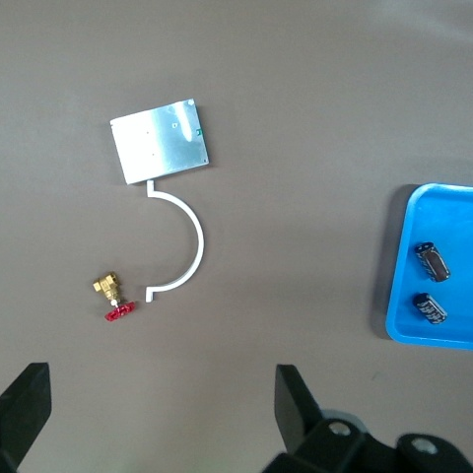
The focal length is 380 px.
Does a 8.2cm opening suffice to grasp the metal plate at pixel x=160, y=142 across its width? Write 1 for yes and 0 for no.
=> 0
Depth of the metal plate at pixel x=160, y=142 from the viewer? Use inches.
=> 22.7
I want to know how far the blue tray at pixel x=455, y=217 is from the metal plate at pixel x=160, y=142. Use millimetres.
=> 498
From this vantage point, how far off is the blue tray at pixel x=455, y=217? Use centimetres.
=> 62.3
